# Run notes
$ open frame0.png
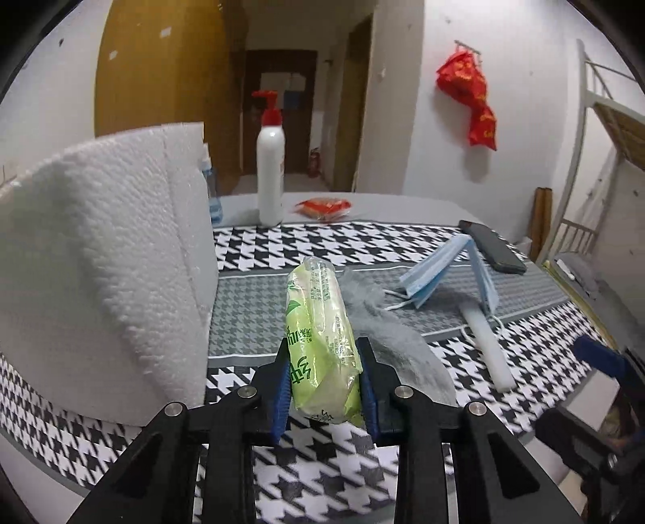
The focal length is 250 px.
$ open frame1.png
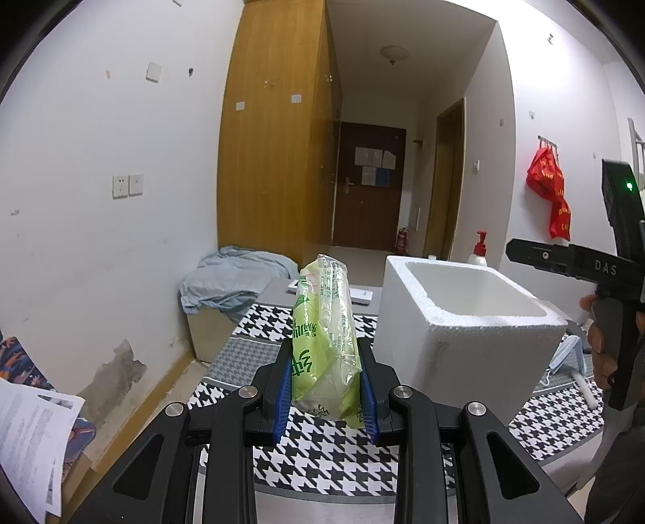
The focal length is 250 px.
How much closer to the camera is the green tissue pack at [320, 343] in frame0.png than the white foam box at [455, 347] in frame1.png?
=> 6.0 cm
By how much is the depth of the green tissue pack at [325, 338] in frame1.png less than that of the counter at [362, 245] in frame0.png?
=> 23.2 cm
